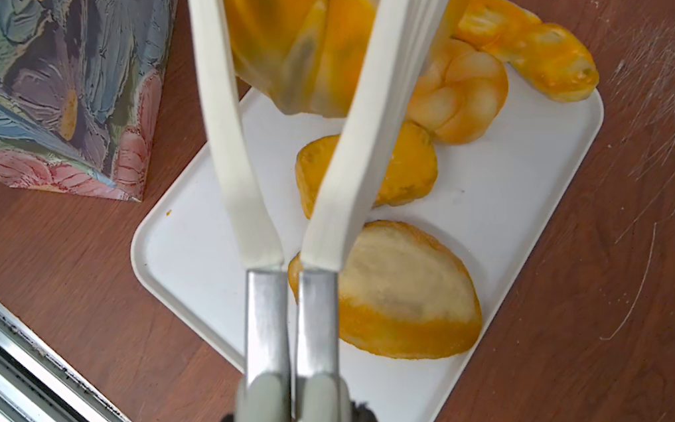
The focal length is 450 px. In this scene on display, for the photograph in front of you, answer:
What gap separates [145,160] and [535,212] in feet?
1.11

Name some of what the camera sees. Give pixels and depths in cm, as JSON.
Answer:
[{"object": "paper bag", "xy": [29, 22], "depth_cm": 17.8}, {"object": "tray", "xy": [499, 210], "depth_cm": 40.7}]

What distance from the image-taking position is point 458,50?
0.39m

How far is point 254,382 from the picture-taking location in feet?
0.24

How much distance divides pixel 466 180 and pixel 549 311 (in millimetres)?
123

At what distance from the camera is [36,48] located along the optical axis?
0.19m

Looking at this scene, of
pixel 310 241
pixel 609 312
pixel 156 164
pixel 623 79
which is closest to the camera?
pixel 310 241

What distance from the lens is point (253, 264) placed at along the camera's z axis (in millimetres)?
79

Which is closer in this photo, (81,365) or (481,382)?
(81,365)

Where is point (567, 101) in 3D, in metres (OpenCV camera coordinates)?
(0.206, -0.094, 0.420)

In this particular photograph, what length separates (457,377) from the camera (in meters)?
0.37

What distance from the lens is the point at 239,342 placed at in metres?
0.35

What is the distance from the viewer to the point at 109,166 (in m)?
0.29

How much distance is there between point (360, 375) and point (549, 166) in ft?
0.80

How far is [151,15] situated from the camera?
13.04 inches

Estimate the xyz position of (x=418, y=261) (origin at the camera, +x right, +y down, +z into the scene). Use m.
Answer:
(0.056, 0.033, 0.330)

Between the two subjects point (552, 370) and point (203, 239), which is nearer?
point (203, 239)

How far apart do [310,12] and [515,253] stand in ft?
1.14
